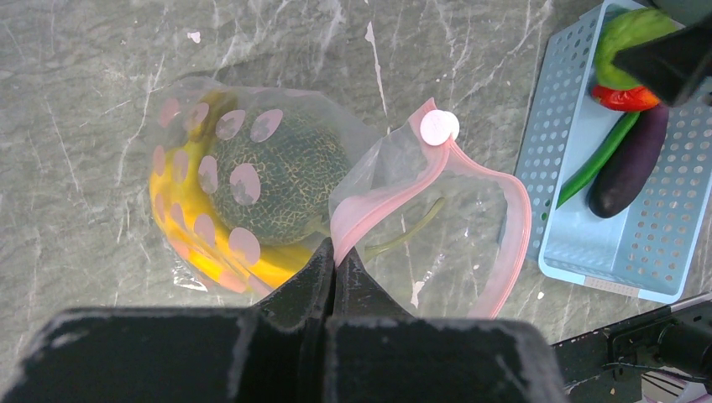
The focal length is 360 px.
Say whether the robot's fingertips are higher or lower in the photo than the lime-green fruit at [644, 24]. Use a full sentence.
In the photo, the robot's fingertips appear lower than the lime-green fruit at [644, 24].
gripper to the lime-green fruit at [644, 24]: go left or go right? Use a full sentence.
To line up with the lime-green fruit at [644, 24], the gripper must shift right.
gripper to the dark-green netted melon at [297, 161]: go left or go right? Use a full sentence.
To line up with the dark-green netted melon at [297, 161], the gripper must shift left.
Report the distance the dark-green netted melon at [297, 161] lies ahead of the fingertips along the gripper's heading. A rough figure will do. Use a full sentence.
Ignoring sideways offset, the dark-green netted melon at [297, 161] is ahead of the fingertips along the approach axis by 10 cm.
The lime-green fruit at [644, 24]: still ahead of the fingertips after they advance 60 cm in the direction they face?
no
